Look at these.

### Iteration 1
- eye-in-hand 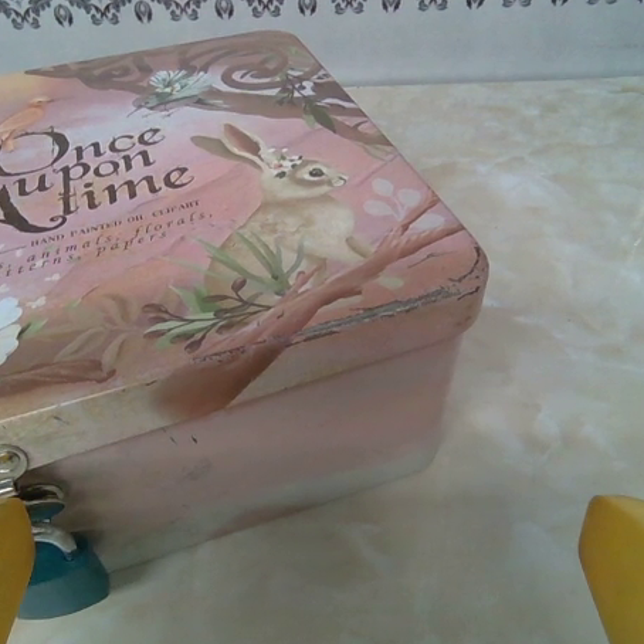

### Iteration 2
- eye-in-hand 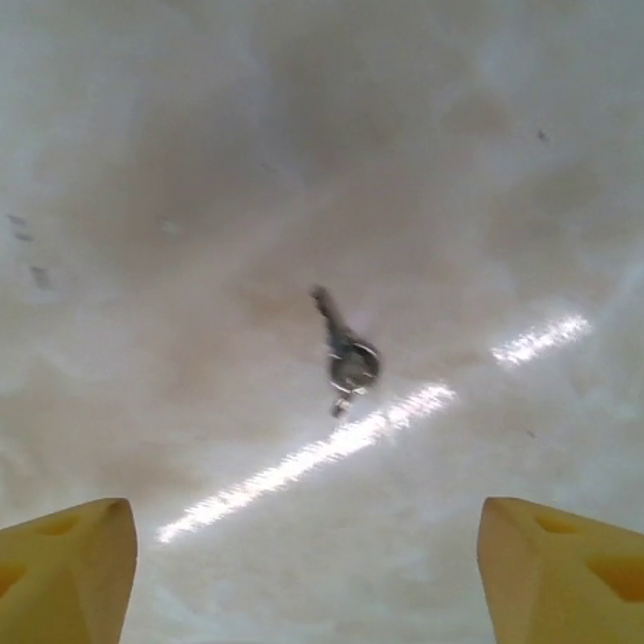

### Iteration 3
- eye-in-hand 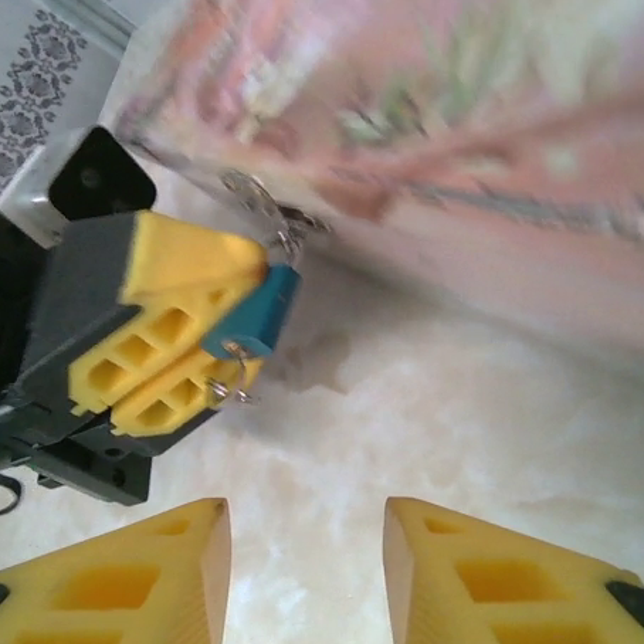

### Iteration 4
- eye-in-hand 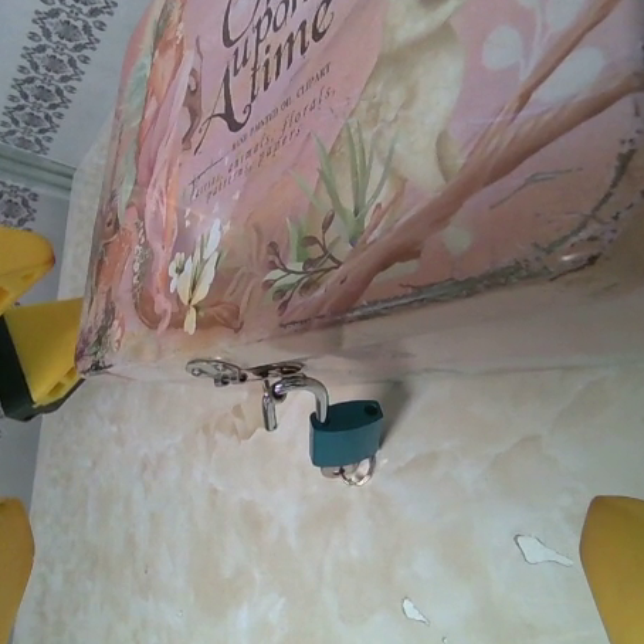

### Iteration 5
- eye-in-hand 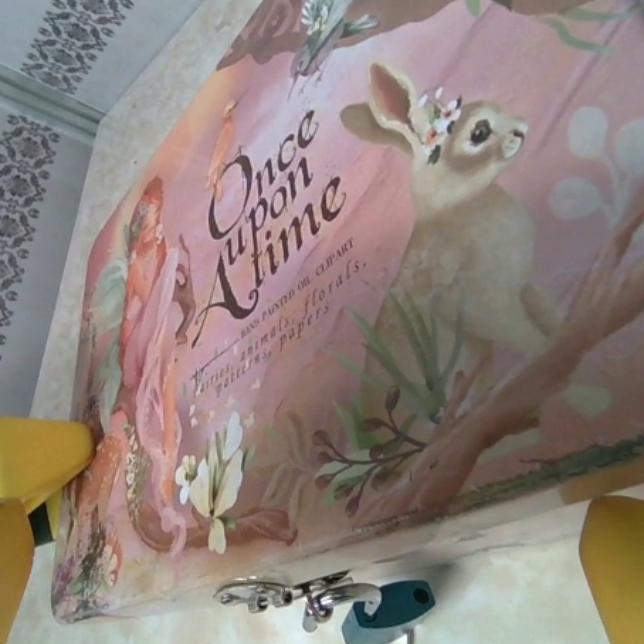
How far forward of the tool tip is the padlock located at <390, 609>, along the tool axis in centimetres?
4.0 centimetres
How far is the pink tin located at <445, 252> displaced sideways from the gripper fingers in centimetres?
2.4 centimetres to the right
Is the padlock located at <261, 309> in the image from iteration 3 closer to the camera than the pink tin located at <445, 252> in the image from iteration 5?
No
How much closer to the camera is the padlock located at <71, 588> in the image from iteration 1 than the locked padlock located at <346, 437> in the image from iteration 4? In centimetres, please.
3.9 centimetres
